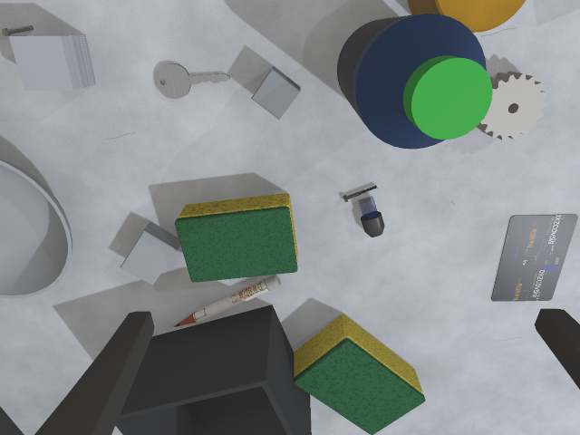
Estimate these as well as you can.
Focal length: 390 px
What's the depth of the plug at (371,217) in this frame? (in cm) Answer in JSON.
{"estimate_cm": 30.7}

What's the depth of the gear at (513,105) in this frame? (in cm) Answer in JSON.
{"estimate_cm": 26.9}

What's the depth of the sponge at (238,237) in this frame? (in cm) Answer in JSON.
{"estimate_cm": 29.4}

